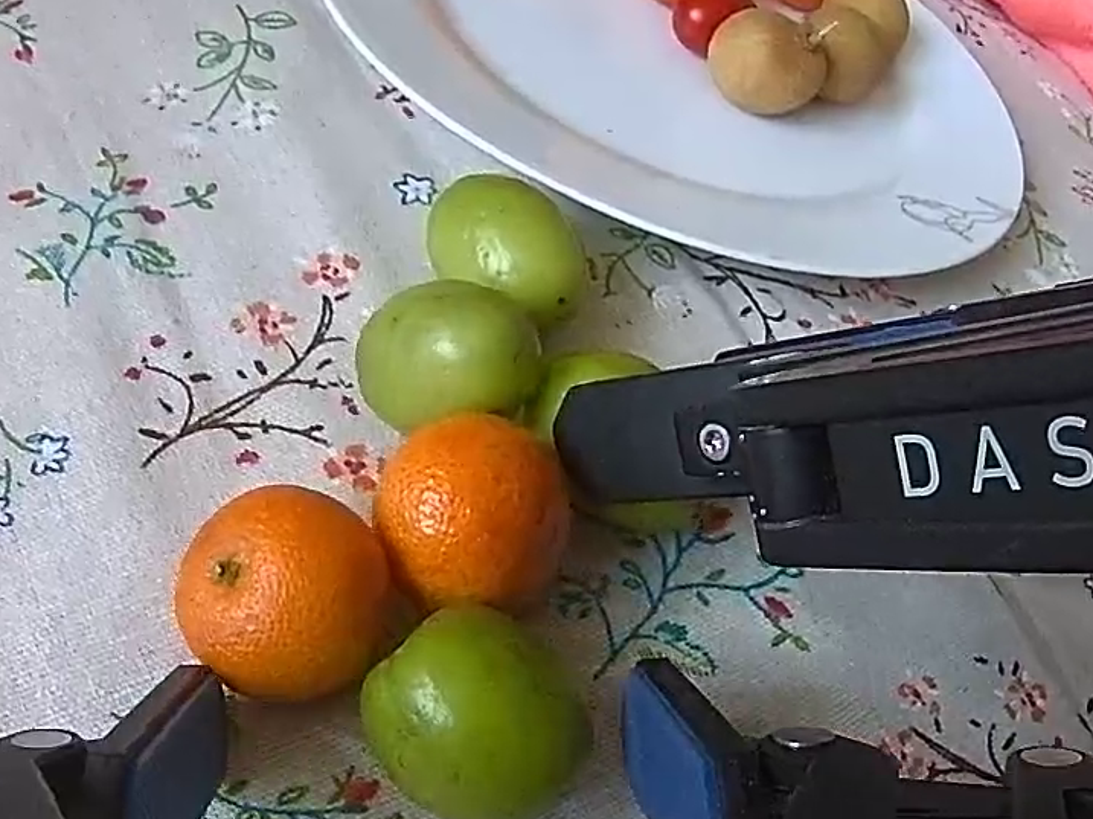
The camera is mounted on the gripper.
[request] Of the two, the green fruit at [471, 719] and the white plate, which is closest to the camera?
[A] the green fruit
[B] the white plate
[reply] A
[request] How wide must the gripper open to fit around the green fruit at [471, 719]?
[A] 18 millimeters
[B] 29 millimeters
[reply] B
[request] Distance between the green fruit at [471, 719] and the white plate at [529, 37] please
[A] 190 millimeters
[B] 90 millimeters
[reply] A
